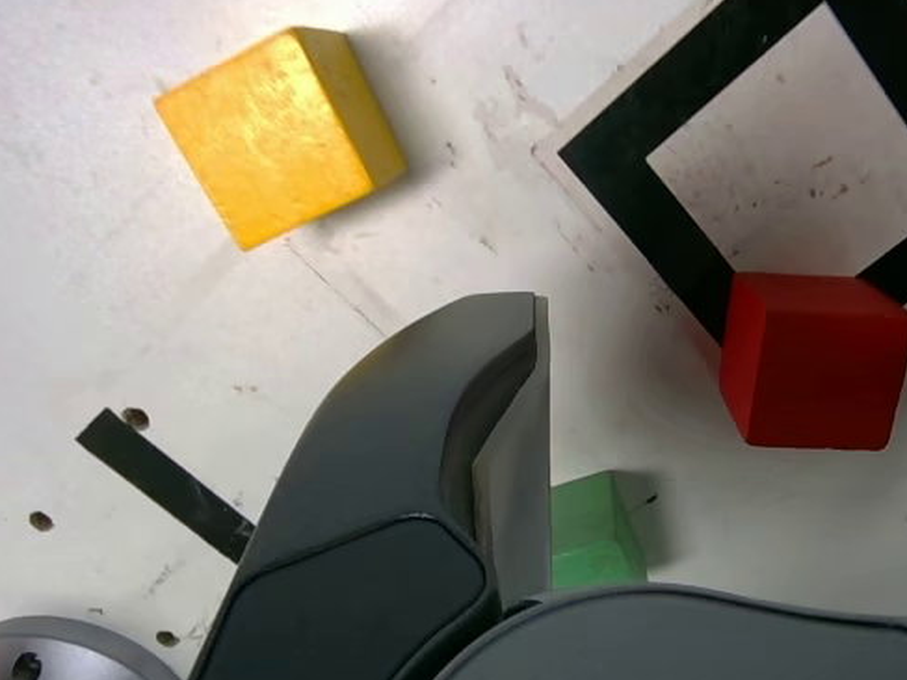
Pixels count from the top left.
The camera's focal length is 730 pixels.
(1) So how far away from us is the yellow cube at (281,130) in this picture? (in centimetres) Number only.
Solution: 18.1
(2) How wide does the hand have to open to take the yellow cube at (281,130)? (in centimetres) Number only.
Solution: 5.2
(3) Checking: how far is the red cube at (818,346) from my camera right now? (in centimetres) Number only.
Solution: 19.5
